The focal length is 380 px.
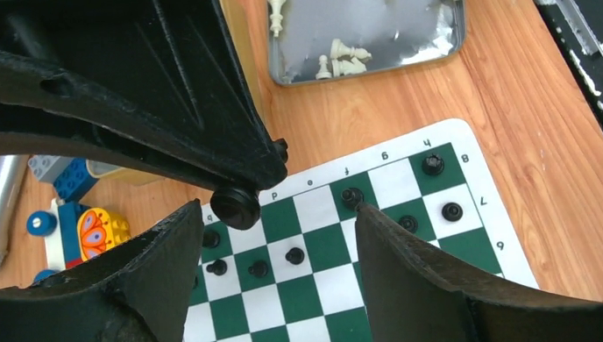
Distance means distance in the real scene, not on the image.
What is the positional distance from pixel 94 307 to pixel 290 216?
302 millimetres

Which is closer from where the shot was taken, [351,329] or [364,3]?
[351,329]

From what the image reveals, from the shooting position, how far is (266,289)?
1.165 ft

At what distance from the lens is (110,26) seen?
0.119 m

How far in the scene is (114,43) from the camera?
0.118m

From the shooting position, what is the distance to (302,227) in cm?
35.6

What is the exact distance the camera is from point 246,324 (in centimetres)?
35.5

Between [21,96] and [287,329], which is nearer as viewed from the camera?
[21,96]

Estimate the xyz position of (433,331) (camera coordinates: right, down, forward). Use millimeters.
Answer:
(27, 32, 78)

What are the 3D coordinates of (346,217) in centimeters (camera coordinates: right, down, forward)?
(4.0, 4.2, 34.5)

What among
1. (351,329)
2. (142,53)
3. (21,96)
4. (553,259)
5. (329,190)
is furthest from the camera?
(329,190)

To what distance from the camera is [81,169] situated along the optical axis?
431 millimetres

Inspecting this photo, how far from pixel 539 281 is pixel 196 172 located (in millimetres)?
278

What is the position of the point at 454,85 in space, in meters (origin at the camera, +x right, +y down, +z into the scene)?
(0.134, -0.075, 0.339)

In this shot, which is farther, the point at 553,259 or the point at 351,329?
the point at 351,329

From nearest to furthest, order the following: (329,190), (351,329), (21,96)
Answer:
(21,96)
(351,329)
(329,190)

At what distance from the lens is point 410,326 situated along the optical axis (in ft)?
0.299

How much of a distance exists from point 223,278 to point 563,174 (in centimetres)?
30.7

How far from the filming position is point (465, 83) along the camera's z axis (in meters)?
0.336

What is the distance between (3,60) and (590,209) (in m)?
0.357

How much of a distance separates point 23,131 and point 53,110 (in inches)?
0.79

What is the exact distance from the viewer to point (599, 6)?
31.5cm

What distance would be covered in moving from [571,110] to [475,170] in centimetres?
8.5
